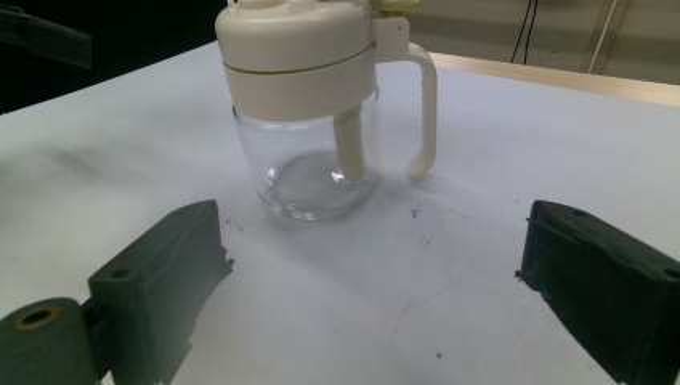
**Question:** camera to the surface at (175, 82) longer than camera to the cream tube @ (350, 145)?
**Answer:** Yep

**Question:** Estimate the real-world distance between the cream tube @ (350, 145) and the surface at (578, 153).
**Answer:** Roughly 17.2 centimetres

**Question:** Between the surface at (323, 331) and the surface at (137, 97), what's closest to the camera?
**Answer:** The surface at (323, 331)

**Question:** Which lies at a shorter distance from the camera: the surface at (217, 336) or the surface at (578, 153)?
**Answer:** The surface at (217, 336)

**Question:** Work out how far the surface at (345, 268) is from the camera's viewpoint.
**Answer:** Roughly 18.4 centimetres

**Question:** How far off is the surface at (260, 313) from whoever took this picture?
**Answer:** Roughly 16.8 centimetres

